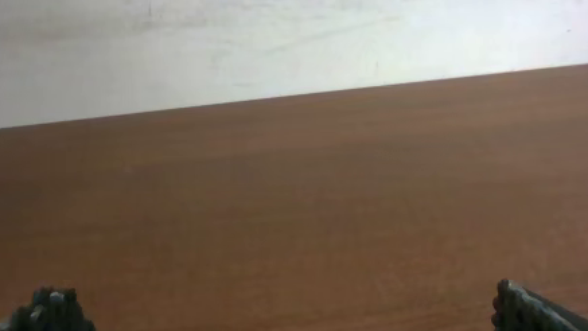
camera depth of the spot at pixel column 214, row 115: 23.2 inches
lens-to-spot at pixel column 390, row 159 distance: 18.0 inches
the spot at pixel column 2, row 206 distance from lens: 17.8 inches
